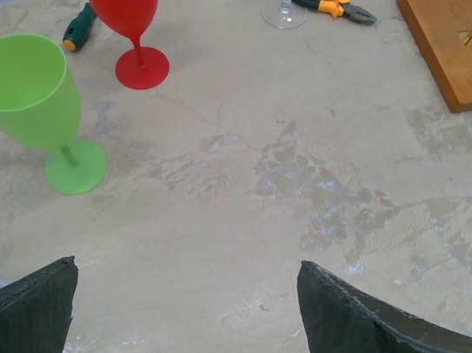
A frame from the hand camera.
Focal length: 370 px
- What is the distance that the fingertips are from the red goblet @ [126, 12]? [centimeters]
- 34.3 cm
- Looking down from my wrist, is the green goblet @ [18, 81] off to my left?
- yes
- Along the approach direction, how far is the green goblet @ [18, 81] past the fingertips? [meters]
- 0.241 m
